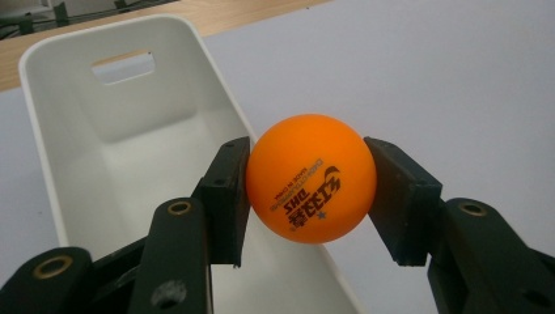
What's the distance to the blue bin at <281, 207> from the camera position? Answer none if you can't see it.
none
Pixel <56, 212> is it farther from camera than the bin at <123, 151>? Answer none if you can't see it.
no
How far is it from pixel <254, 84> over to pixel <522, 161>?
11.1 inches
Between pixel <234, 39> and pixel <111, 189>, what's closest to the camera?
pixel <111, 189>
